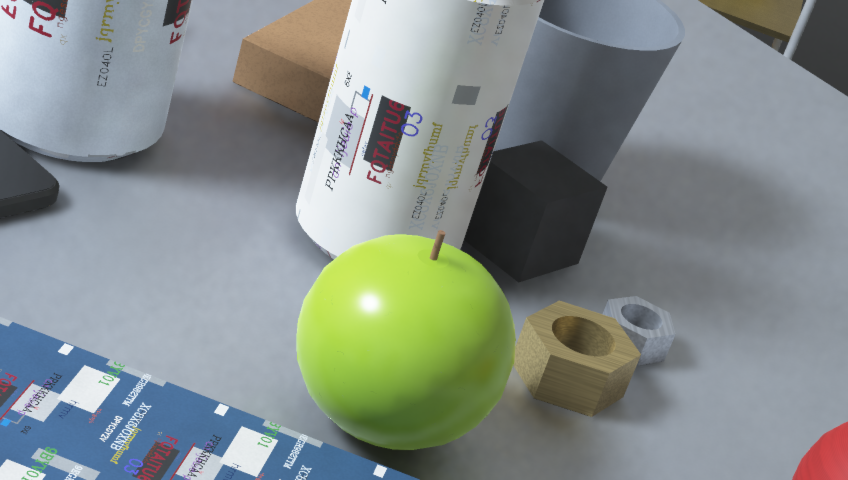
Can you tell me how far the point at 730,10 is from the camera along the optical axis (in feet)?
5.205

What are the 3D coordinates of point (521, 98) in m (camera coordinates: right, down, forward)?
(0.041, -0.060, 0.707)

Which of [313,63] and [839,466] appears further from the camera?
[313,63]

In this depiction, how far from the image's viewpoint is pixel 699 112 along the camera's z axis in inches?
34.37

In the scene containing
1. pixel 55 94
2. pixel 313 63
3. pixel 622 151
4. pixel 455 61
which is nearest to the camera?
pixel 455 61

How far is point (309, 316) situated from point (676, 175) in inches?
12.21

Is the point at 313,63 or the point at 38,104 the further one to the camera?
the point at 313,63

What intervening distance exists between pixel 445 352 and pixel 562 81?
0.676 ft

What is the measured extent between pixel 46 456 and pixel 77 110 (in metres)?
0.190

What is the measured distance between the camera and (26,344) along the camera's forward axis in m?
0.533

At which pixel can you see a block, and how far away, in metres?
[534, 211], 0.662 metres

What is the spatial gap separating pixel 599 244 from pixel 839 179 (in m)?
0.189

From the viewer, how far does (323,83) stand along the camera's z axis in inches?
28.98

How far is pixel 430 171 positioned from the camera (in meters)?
0.621

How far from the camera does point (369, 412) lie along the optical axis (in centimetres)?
52.8

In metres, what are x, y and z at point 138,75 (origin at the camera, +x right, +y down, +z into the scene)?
(-0.110, -0.063, 0.645)

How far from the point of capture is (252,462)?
1.688ft

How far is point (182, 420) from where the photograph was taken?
1.714 ft
